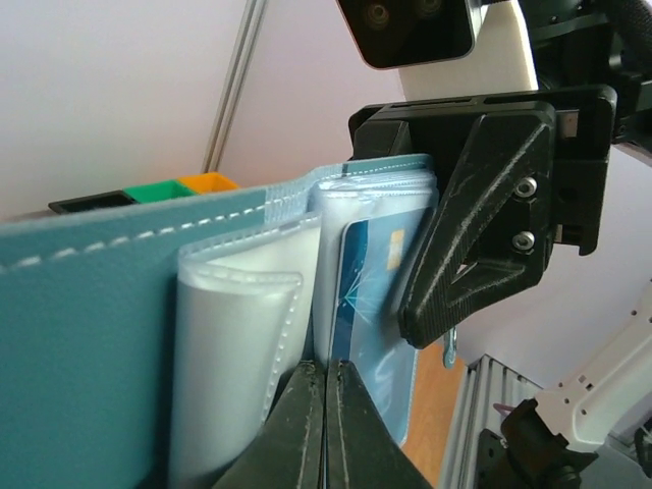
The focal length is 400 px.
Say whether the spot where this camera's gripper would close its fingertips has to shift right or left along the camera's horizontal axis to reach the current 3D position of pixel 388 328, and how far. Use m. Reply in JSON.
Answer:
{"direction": "right", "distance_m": 0.018}

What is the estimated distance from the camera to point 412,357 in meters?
0.132

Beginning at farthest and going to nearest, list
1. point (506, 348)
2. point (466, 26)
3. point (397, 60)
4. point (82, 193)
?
point (506, 348), point (82, 193), point (397, 60), point (466, 26)

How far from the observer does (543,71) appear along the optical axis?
195mm

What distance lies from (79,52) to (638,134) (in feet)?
2.133

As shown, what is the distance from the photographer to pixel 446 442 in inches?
22.34

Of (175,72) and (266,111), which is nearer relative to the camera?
(175,72)

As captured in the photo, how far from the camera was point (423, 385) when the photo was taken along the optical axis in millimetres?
652

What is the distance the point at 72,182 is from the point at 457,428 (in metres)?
0.728

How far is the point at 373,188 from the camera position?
0.100m

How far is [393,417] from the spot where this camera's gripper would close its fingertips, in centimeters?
4.4

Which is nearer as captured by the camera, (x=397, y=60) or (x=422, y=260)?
(x=422, y=260)

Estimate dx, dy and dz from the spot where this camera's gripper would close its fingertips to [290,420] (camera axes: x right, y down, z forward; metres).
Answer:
(-0.006, -0.005, -0.032)

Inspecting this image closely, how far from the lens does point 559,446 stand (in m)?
0.420

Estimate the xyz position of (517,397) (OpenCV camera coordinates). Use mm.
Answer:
(351, 282, 714)

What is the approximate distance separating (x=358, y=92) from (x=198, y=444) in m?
0.767

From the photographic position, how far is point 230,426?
58mm

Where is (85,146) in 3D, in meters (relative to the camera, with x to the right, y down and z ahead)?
(-0.383, -0.154, 0.637)

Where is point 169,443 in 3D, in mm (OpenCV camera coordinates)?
(-25, 33, 64)

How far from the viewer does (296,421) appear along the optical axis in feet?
0.209

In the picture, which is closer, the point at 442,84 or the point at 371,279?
the point at 371,279

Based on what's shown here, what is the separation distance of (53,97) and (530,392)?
3.041 ft

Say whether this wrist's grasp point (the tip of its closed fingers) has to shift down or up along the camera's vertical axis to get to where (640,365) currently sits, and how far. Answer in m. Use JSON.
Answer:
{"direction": "down", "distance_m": 0.086}

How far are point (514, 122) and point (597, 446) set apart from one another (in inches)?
17.65

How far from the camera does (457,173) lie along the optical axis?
4.84 inches

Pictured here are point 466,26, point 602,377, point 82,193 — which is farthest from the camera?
point 82,193

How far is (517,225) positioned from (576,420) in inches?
15.26
